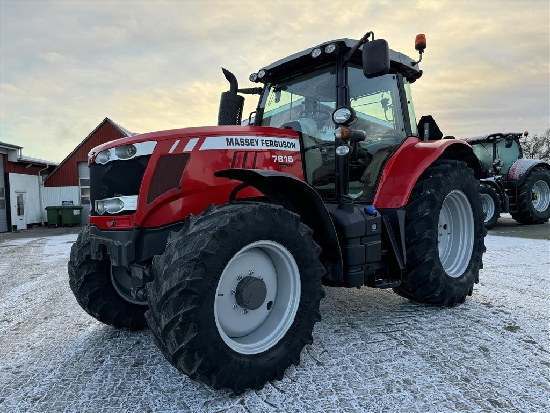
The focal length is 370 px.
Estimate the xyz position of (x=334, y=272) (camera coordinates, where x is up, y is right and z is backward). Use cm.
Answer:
(-46, 41, -256)

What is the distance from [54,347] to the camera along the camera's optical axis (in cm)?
264

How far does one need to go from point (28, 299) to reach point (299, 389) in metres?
3.36

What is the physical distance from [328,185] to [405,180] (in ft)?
2.11

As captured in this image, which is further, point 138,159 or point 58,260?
point 58,260

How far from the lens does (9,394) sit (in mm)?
2027

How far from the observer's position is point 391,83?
340cm

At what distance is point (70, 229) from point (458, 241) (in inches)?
648

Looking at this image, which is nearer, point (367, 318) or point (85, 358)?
point (85, 358)

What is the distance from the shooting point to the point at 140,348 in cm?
260

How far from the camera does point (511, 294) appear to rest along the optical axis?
3578 mm

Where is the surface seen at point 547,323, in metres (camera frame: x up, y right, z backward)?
(-0.88, 2.05, -2.81)

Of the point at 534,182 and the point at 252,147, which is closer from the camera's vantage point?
the point at 252,147

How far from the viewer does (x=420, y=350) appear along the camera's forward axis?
7.93 feet

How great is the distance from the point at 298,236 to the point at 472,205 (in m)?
2.24

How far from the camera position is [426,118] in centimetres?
405

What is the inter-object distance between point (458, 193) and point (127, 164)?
9.48ft

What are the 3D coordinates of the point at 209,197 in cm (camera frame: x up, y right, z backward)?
(6, -43, -242)

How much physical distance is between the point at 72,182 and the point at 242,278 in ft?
64.3

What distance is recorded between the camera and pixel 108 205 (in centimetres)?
234

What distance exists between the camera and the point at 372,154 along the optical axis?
3201 mm

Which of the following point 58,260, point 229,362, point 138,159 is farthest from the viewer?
point 58,260

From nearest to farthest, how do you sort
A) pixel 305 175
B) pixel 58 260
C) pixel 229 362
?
pixel 229 362 → pixel 305 175 → pixel 58 260
